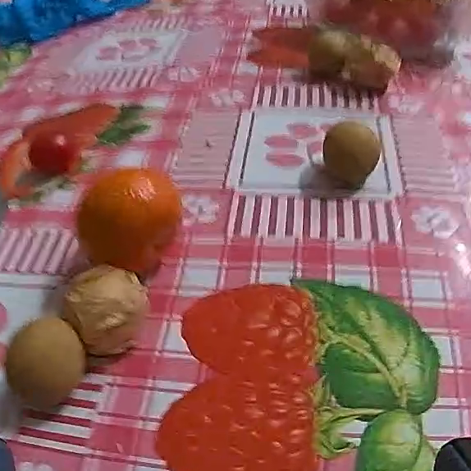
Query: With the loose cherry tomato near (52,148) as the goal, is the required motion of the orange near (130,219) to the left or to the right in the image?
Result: Left.
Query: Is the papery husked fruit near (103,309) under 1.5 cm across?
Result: Nope.
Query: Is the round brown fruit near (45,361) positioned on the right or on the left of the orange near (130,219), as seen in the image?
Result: Left.
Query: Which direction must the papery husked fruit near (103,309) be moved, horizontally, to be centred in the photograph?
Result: Right.
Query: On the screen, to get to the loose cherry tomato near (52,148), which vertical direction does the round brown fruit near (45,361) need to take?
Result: Up.
